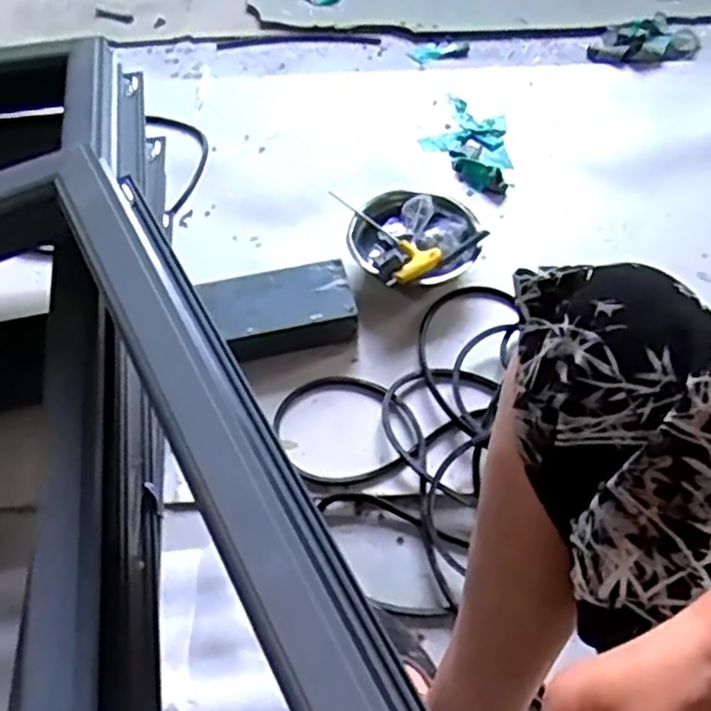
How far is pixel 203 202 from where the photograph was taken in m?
1.15

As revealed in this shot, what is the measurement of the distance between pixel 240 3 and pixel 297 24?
13.6 cm

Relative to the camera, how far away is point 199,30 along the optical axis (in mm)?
1426

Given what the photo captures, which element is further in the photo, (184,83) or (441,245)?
(184,83)

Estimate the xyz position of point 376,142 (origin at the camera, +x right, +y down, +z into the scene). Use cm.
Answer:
(3.6, -36.5, 125.3)

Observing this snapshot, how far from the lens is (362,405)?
3.073 feet

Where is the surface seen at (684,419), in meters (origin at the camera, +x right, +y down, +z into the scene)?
(0.187, 0.036, 0.416)

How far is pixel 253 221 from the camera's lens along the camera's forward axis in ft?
3.77

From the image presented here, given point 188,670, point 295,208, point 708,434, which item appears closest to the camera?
point 708,434

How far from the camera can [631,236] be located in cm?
116.7

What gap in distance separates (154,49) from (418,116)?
1.766 ft

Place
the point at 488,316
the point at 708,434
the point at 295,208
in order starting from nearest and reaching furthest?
the point at 708,434 < the point at 488,316 < the point at 295,208

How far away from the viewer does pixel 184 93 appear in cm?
131.8

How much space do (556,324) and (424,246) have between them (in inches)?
22.16

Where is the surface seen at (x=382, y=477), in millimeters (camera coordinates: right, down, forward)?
(32, 145, 873)

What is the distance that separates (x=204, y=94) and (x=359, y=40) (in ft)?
1.07

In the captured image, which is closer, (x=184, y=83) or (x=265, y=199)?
(x=265, y=199)

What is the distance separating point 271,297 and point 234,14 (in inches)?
30.66

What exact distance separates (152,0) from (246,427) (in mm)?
1314

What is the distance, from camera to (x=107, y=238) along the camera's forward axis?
514 millimetres

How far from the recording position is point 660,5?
1.44 meters

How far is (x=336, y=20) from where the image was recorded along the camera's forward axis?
1.43 meters

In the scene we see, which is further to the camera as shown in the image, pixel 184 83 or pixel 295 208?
pixel 184 83
